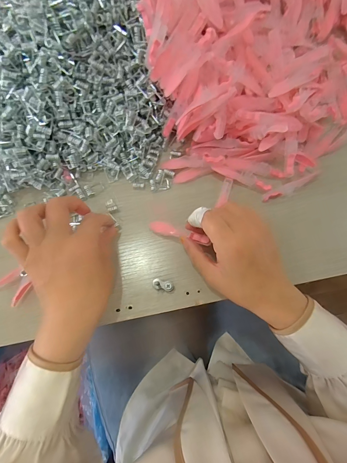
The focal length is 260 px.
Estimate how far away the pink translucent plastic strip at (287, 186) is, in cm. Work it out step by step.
Edge pixels: (262, 199), (316, 176)
Real size ≈ 7.3 cm
Size in the image = √((316 − 262)² + (199 − 176)²) = 59 px
Depth = focal length × real size ÷ size in the image = 260 × 7.3 ÷ 59 = 32.2 cm
